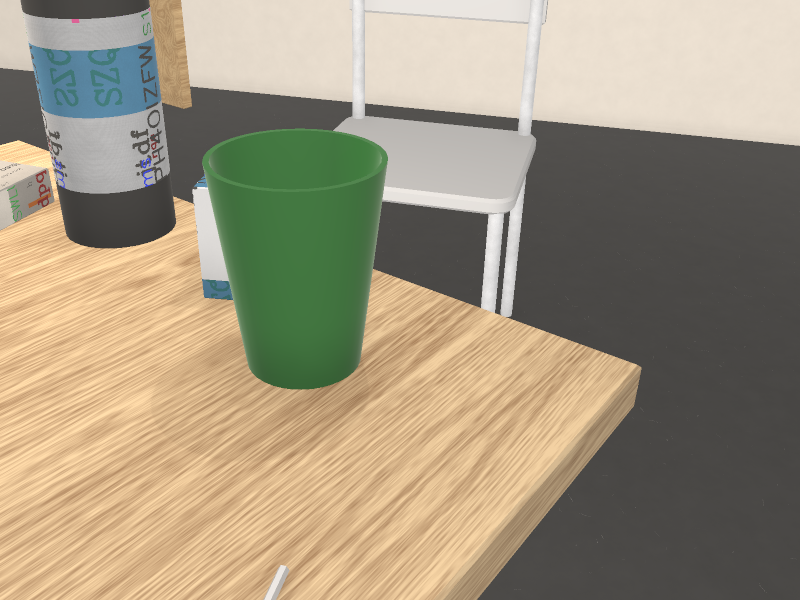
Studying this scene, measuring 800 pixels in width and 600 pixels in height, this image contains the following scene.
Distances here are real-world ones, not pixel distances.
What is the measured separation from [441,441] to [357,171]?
14.4 centimetres

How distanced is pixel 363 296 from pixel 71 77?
243 millimetres

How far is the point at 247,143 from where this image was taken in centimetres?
41.8

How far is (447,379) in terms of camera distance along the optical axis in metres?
0.431

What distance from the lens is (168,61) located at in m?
3.399

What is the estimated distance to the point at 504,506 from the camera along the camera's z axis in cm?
35.0

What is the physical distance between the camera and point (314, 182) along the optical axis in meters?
0.437

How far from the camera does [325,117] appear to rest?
3406 mm

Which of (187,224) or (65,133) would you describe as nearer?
(65,133)

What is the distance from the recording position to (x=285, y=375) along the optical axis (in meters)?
0.416

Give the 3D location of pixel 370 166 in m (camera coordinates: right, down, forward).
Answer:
(-0.015, -0.067, 0.413)

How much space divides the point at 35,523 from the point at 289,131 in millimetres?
221

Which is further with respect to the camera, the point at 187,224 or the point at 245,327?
the point at 187,224

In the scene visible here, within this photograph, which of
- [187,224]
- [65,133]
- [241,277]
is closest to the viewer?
[241,277]

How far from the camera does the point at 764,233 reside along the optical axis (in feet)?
8.158

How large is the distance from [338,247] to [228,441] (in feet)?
0.342

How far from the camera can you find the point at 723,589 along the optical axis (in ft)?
4.245

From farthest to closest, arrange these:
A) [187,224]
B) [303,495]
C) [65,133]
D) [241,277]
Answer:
[187,224] → [65,133] → [241,277] → [303,495]

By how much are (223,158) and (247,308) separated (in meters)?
0.075

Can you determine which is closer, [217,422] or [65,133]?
[217,422]

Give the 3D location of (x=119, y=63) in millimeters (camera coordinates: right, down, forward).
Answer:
(-173, -146, 504)

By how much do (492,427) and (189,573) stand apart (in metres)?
0.156

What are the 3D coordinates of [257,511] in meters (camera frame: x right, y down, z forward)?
(-0.060, 0.089, 0.344)
